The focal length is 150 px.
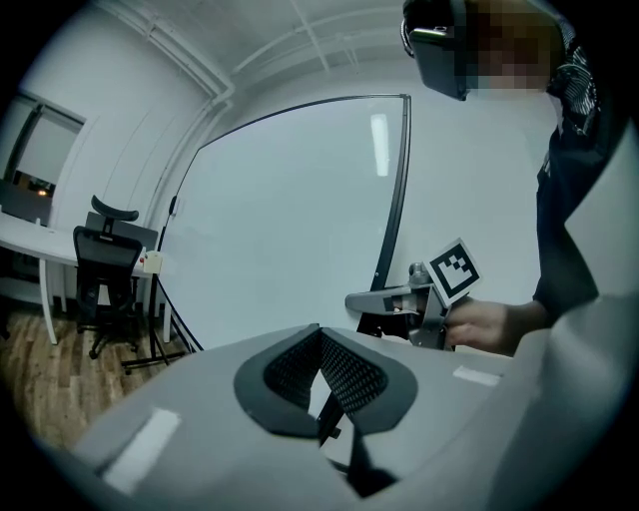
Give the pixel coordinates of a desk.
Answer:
(24, 240)

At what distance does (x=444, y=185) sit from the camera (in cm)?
57.5

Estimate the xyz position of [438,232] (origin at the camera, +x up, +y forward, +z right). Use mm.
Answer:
(97, 563, 536)

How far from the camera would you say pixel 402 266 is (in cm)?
60.0

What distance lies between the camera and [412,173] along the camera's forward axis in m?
0.646

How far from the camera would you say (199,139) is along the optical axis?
1.421 meters

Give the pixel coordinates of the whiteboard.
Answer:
(291, 220)

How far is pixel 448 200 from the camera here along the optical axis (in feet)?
1.838

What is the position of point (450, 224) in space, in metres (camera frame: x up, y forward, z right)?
(0.135, 0.546, 0.599)

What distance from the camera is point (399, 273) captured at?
60.0cm

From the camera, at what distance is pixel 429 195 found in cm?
60.0

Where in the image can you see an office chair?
(105, 264)

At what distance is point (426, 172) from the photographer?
2.027ft
